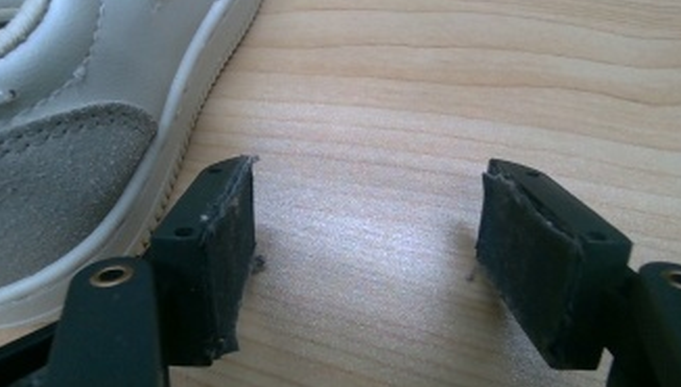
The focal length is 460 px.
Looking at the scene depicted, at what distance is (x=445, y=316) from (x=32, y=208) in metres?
0.084

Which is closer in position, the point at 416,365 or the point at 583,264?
the point at 583,264

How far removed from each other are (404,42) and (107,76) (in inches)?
3.53

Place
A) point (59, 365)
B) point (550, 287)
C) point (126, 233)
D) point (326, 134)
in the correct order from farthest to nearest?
point (326, 134) → point (126, 233) → point (550, 287) → point (59, 365)

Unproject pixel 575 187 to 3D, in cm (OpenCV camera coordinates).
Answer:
(6.1, -0.2, 11.8)

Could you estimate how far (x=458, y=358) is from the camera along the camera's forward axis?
0.098 meters

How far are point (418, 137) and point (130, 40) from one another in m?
0.074

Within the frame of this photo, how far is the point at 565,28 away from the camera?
0.145m

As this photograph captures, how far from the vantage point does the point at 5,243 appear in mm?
74

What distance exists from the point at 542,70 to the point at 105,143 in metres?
0.121

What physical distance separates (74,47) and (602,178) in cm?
12.4

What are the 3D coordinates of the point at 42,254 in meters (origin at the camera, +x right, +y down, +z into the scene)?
(-0.053, 0.011, 0.080)

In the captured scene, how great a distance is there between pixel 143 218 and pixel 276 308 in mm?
36

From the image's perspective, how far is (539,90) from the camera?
0.435 ft

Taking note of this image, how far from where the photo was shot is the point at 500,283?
86 mm

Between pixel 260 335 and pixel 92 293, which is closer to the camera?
pixel 92 293

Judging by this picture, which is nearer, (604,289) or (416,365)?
(604,289)

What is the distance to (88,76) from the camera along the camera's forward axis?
76 millimetres

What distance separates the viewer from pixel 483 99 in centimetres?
13.1

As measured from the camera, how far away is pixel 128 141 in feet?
0.290

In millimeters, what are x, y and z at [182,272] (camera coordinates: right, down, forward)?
(-23, 11, 65)

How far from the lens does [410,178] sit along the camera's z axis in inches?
4.66

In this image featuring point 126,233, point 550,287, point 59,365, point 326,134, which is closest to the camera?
point 59,365
